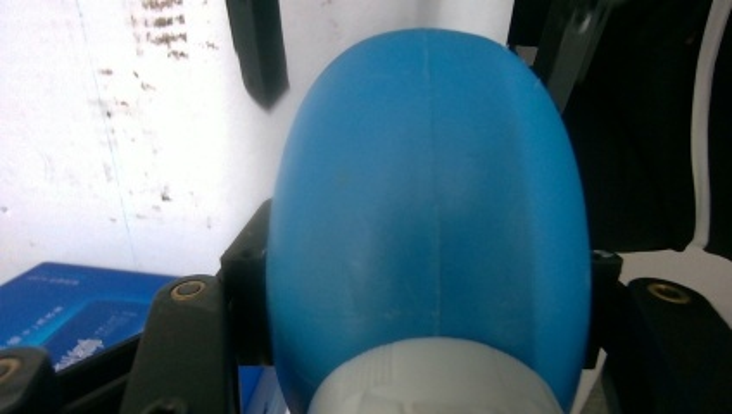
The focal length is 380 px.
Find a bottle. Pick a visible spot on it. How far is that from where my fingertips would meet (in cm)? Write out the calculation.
Where the fingertips would meet: pixel (398, 232), depth: about 11.4 cm
Bottle: pixel (432, 216), depth: about 6.3 cm
Ahead = object depth - fingertip depth = 6.3 - 11.4 = -5.1 cm
Right of the fingertips: about 0.1 cm
Down from the fingertips: about -0.6 cm
Straight-line distance = sqrt(ahead^2 + right^2 + down^2) = sqrt((-5.1)^2 + 0.1^2 + (-0.6)^2) = 5.1 cm
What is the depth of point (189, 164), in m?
0.30
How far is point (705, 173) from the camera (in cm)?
34.6
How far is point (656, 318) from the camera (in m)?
0.06
